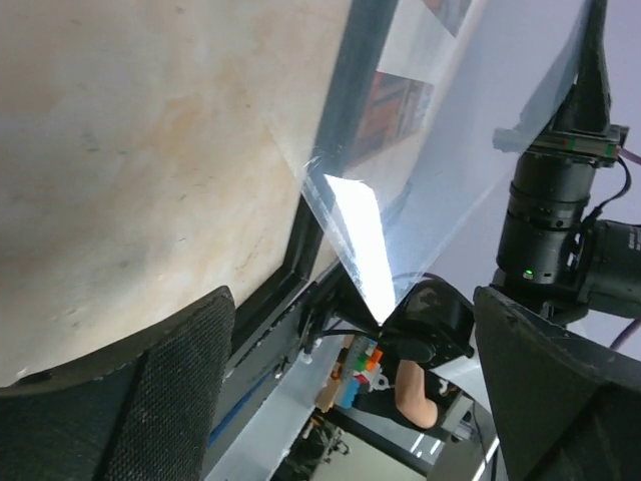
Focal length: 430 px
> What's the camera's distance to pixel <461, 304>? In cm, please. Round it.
45 cm
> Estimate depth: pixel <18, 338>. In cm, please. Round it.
12 cm
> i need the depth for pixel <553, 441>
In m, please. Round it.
0.08 m
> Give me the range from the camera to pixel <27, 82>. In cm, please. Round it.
9 cm
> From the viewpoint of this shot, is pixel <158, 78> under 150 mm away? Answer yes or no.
Yes
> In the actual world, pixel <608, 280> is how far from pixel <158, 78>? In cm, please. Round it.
34 cm
